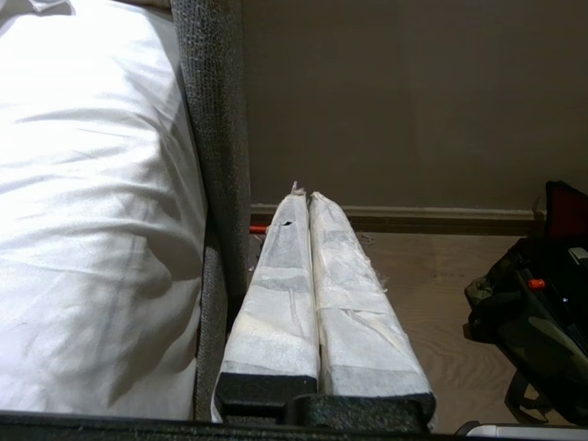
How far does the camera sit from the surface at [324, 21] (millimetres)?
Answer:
599 mm
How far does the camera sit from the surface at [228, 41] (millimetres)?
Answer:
396 mm
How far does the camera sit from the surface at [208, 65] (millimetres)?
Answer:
344 mm
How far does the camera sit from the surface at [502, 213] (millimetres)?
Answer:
928 mm
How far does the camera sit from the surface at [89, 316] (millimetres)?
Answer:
207 mm
